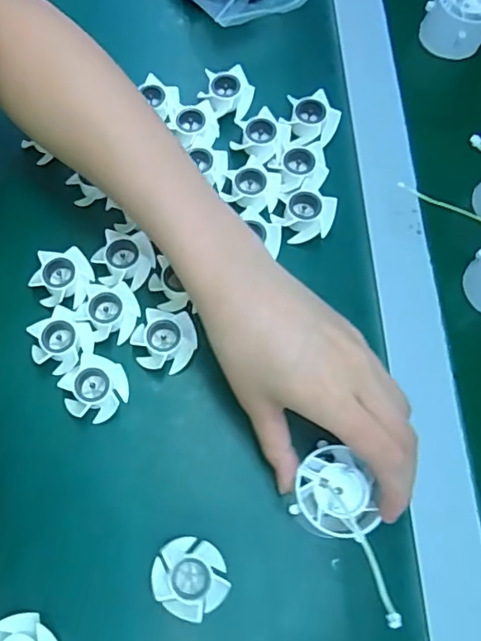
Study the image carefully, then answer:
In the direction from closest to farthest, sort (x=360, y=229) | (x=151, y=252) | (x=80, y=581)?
(x=80, y=581) < (x=151, y=252) < (x=360, y=229)

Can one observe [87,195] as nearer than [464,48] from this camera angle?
Yes

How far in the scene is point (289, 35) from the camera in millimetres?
478

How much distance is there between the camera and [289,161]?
0.412 meters

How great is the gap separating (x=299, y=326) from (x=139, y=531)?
0.560 feet

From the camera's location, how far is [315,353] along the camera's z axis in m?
0.280

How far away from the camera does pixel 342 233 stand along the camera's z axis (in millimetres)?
450

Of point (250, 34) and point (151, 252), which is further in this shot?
point (250, 34)

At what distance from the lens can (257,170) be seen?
400 millimetres

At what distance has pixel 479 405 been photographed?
28.13 inches

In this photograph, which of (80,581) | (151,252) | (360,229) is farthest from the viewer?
(360,229)

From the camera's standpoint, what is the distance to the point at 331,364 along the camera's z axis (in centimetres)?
28.1

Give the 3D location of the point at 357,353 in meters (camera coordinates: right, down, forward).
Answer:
(0.056, 0.018, 0.291)

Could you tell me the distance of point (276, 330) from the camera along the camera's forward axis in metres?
0.281

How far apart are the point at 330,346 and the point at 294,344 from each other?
0.061ft

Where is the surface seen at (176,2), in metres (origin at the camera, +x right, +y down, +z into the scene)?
(-0.061, -0.271, 0.470)

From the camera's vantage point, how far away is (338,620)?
32.4 centimetres

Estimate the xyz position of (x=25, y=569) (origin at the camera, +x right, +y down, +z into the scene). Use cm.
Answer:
(-13.6, 15.4, 31.3)

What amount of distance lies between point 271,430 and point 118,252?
0.534ft

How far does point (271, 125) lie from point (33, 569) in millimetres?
348

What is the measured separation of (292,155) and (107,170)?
15.7cm

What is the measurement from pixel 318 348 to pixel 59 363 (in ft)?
0.577

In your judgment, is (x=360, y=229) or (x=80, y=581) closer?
(x=80, y=581)
